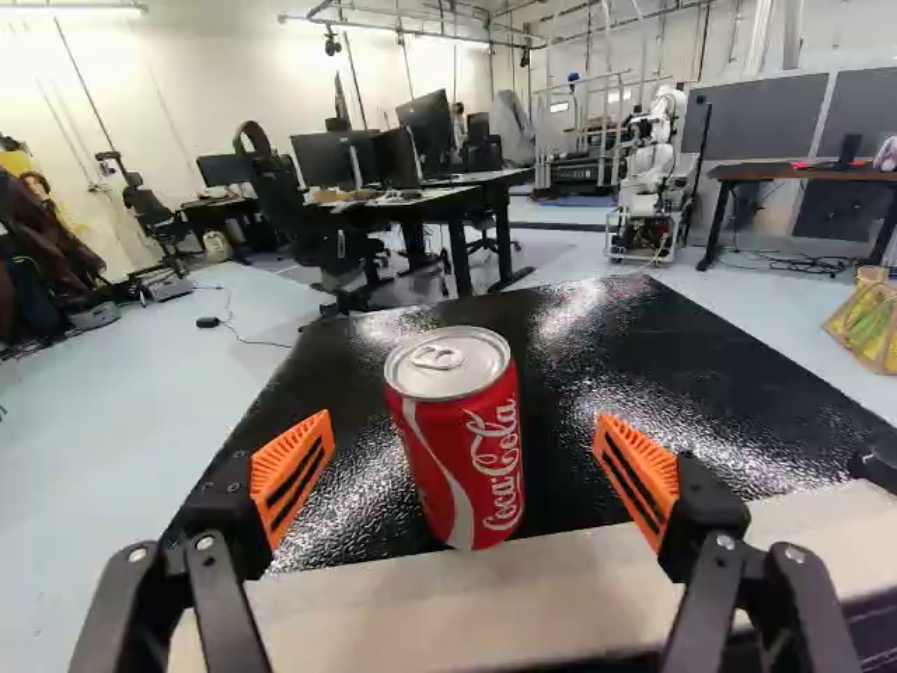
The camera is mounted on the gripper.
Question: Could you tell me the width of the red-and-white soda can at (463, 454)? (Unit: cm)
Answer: About 5.1 cm.

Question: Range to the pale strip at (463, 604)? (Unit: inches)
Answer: About 6.0 in from the camera.

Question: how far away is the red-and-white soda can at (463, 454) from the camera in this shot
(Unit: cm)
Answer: The depth is 13.9 cm.

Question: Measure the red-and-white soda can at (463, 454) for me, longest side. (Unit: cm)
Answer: I'd say 11.3 cm.

